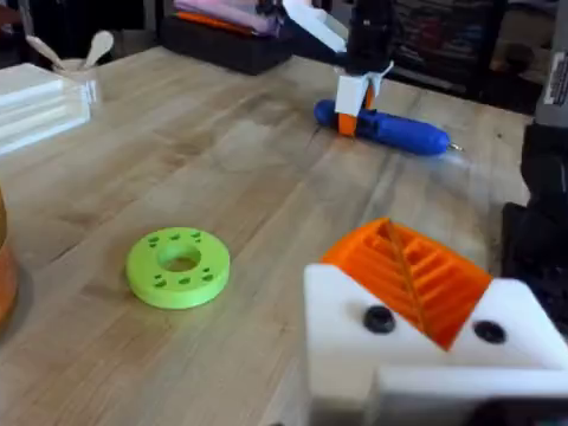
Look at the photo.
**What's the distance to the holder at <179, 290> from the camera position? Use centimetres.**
Roughly 35.8 cm from the viewpoint.

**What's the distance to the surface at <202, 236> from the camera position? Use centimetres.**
Roughly 41.7 cm from the viewpoint.

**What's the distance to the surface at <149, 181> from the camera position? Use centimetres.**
Roughly 52.3 cm from the viewpoint.

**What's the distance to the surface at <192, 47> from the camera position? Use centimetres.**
Roughly 89.7 cm from the viewpoint.

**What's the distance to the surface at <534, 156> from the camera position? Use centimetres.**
Roughly 42.2 cm from the viewpoint.

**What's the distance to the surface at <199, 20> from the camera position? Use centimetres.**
Roughly 90.0 cm from the viewpoint.

